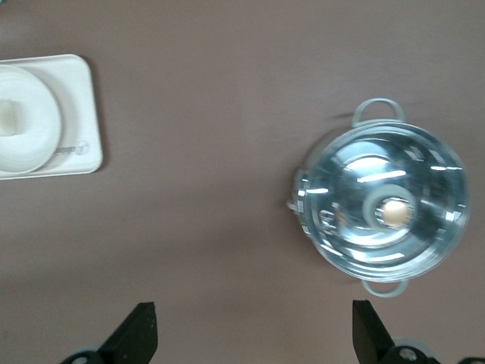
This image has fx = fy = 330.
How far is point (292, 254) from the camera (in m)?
0.644
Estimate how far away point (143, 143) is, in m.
0.628
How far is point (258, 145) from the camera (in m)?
0.616
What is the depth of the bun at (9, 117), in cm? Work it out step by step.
Physical span ≈ 6.5 cm
Opposite edges: (9, 100), (9, 135)
Span in the image = 135 − 100 = 35 px
Distance = focal length × physical span ÷ span in the image = 330 × 6.5 ÷ 35 = 61.3 cm
